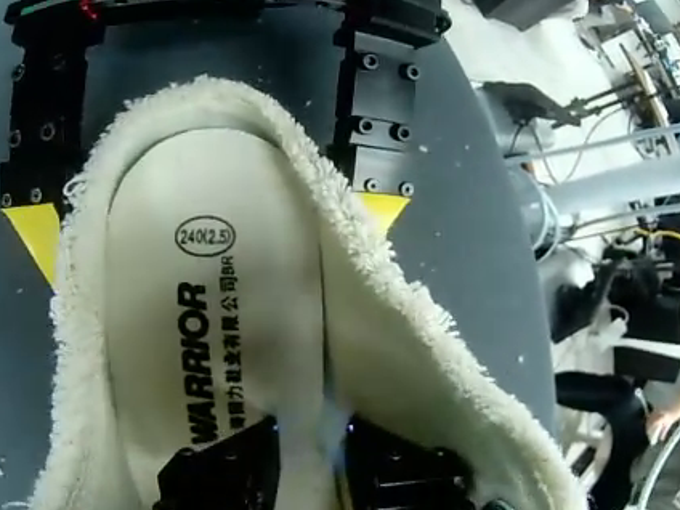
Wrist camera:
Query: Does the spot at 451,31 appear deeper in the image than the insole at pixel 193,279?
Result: Yep.
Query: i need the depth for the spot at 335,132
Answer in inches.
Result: 4.0
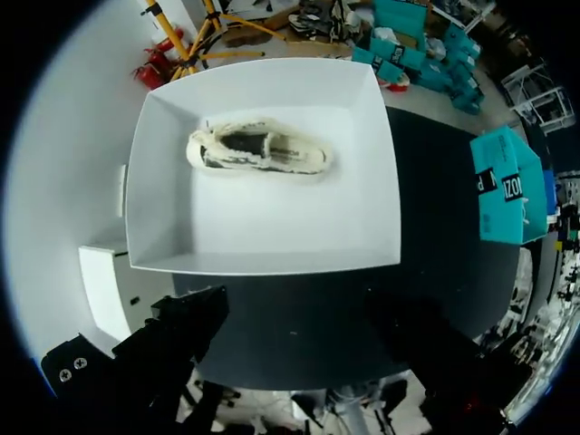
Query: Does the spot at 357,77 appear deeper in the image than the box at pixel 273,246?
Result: Nope.
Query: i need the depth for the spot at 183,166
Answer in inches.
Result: 12.7
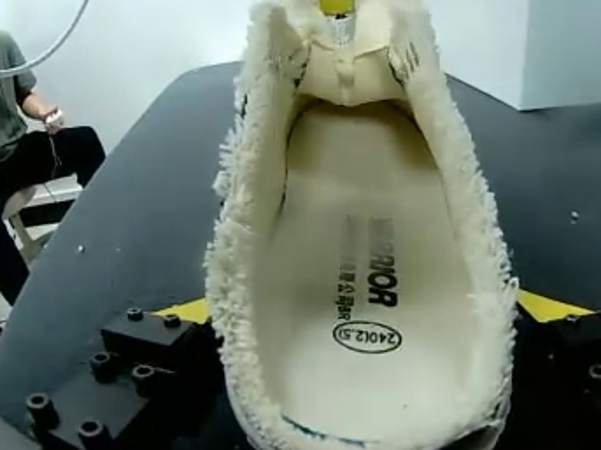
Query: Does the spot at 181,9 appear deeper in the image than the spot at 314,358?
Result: Yep.
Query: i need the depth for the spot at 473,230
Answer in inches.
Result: 3.3
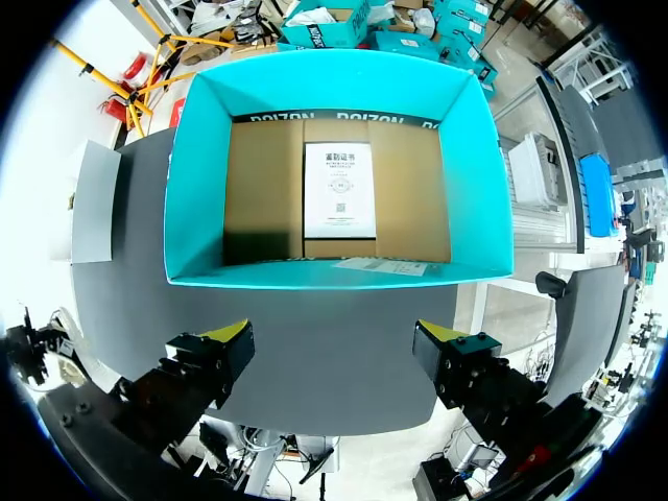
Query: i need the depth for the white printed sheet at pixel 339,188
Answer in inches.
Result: 13.7
